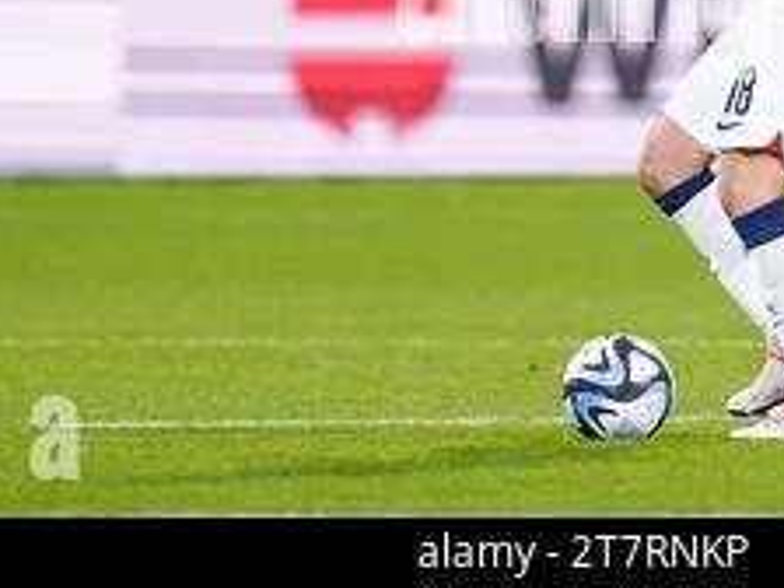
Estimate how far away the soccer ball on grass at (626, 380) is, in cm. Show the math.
Endpoints: (562, 387), (675, 387)
True span ≈ 28.6 cm
Span in pixels = 675 - 562 = 113 px
Focal length ≈ 4200 px
Depth = focal length × true span / span in pixels = 4200 × 28.6 / 113 = 1063.0 cm
